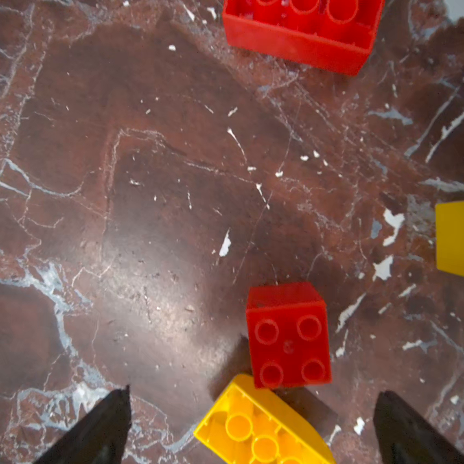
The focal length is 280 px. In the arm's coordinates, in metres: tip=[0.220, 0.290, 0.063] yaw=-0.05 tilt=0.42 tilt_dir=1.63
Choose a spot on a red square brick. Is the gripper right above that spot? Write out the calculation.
Red square brick: pixel (285, 339)
Going straight down, the gripper lands at: (252, 379)
Gap right in the picture: about 0.013 m
Gap up in the picture: about 0.015 m
Picture right, in the arm's axes = (cos(yaw), sin(yaw)) = (cos(-0.05), sin(-0.05)) = (0.999, -0.050)
Picture up, in the arm's axes = (-sin(yaw), cos(yaw)) = (0.050, 0.999)
Move = gap right * picture right + gap up * picture up = 0.013 * (0.999, -0.050) + 0.015 * (0.050, 0.999) = (0.014, 0.014) m
New position = tip + move = (0.220, 0.290) + (0.014, 0.014) = (0.234, 0.304) m
Length of the move = sqrt(0.014^2 + 0.014^2) = 0.01980 m
Lined up (within 0.02 m)? 0.01980 < 0.02, so yes
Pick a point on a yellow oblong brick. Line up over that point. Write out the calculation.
Yellow oblong brick: pixel (265, 440)
Going straight down, the gripper lands at: (252, 379)
Gap right in the picture: about 0.006 m
Gap up in the picture: about -0.039 m
Picture right, in the arm's axes = (cos(yaw), sin(yaw)) = (cos(-0.05), sin(-0.05)) = (0.999, -0.050)
Picture up, in the arm's axes = (-sin(yaw), cos(yaw)) = (0.050, 0.999)
Move = gap right * picture right + gap up * picture up = 0.006 * (0.999, -0.050) + (-0.039) * (0.050, 0.999) = (0.004, -0.039) m
New position = tip + move = (0.220, 0.290) + (0.004, -0.039) = (0.224, 0.251) m
Length of the move = sqrt(0.004^2 + (-0.039)^2) = 0.039 m
Lined up to begin with (within 0.02 m)? 0.039 >= 0.02, so no
